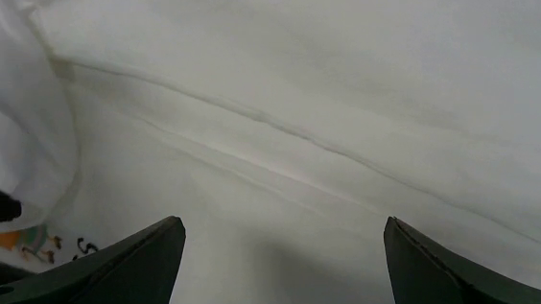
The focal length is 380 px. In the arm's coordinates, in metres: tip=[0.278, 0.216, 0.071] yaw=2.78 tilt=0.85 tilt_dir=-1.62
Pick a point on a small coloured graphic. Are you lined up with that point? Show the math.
Small coloured graphic: pixel (26, 244)
Going straight down, the gripper lands at: (323, 207)
Error right in the picture ≈ -0.236 m
Error up in the picture ≈ -0.041 m
Picture right, in the arm's axes = (cos(yaw), sin(yaw)) = (cos(2.78), sin(2.78)) = (-0.935, 0.354)
Picture up, in the arm's axes = (-sin(yaw), cos(yaw)) = (-0.354, -0.935)
Move = error right × picture right + error up × picture up = -0.236 × (-0.935, 0.354) + (-0.041) × (-0.354, -0.935) = (0.235, -0.045) m
Goal = tip + move = (0.278, 0.216) + (0.235, -0.045) = (0.513, 0.171) m
Distance to move = √(0.235² + (-0.045)²) = 0.239 m
Lined up (within 0.02 m)? 0.239 ≥ 0.02, so no
